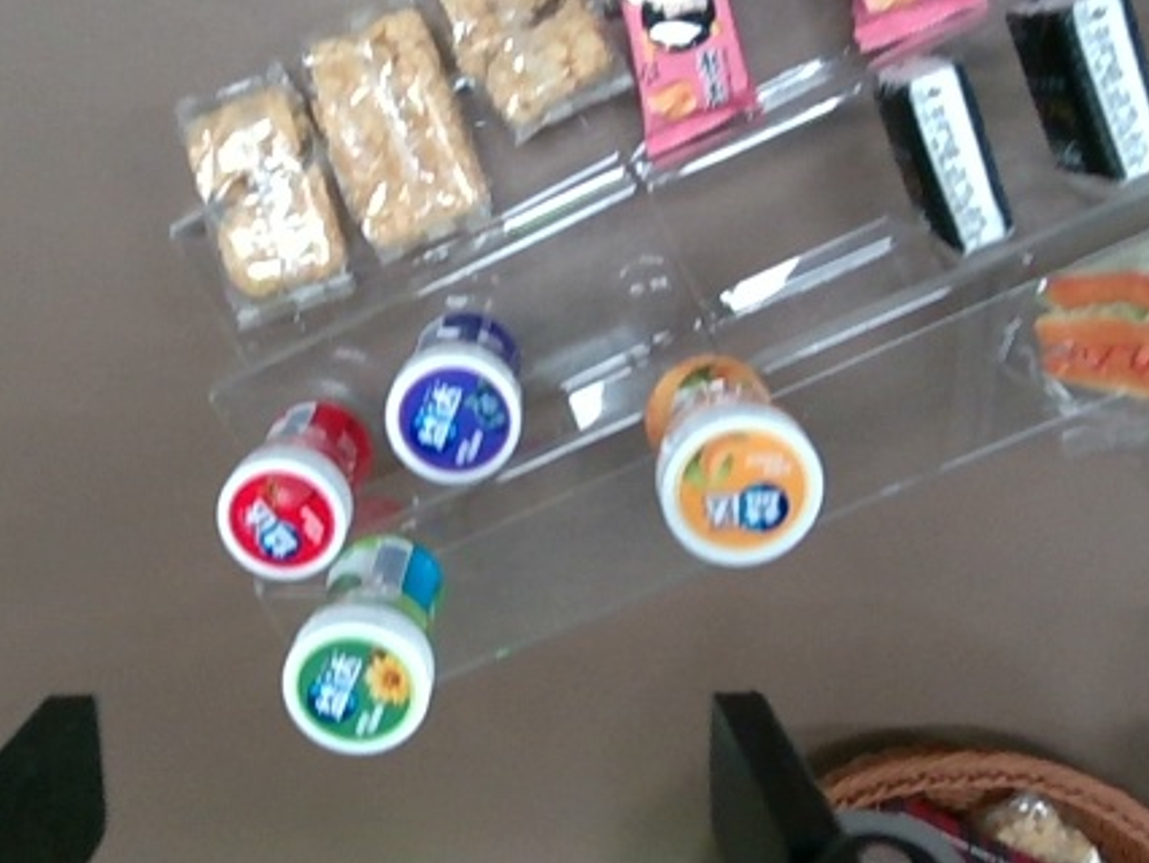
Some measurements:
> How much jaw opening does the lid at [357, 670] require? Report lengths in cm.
I'd estimate 5.5 centimeters.
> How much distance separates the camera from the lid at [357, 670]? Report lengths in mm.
I'd say 379 millimeters.
